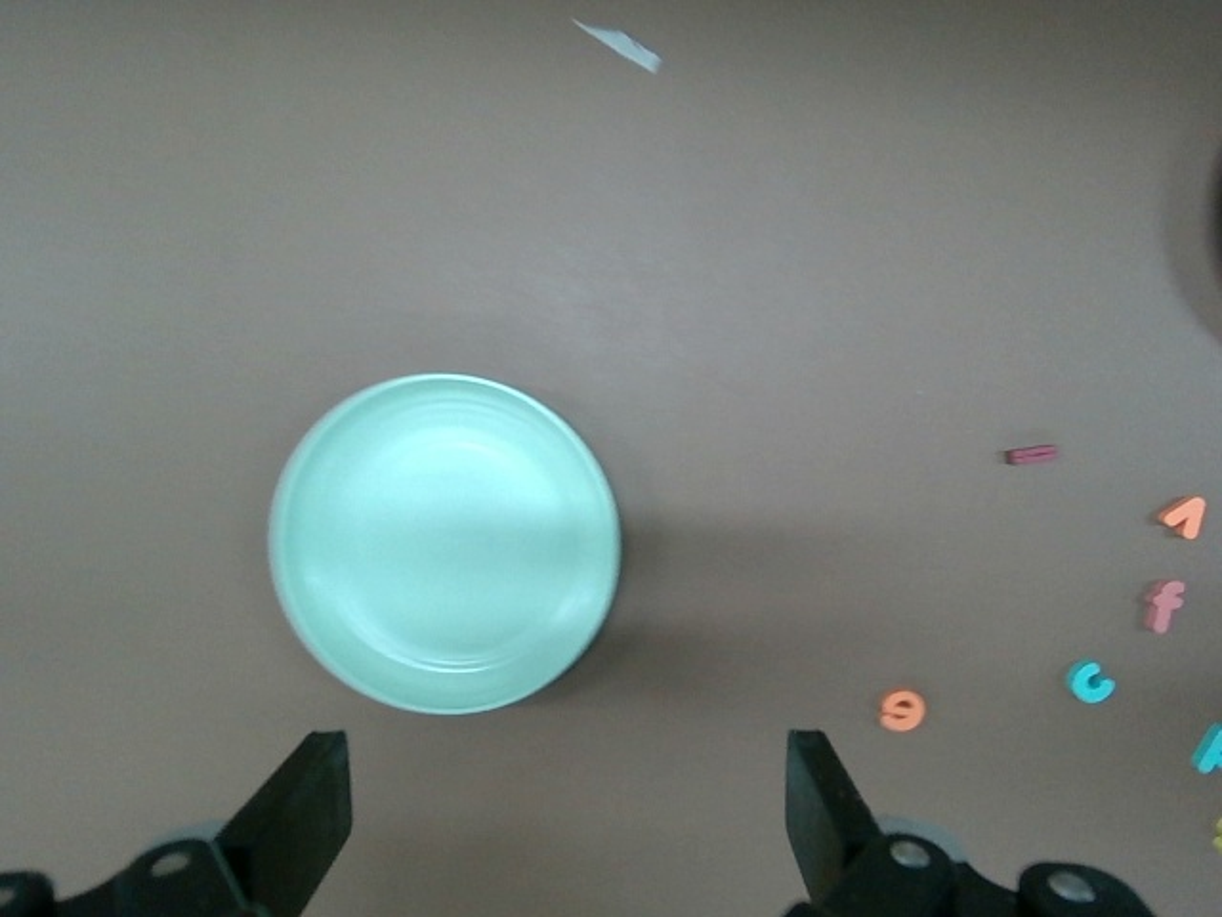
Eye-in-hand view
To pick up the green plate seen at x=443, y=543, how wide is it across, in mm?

It's about 199 mm across.

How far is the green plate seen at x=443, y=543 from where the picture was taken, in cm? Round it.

44 cm, roughly.

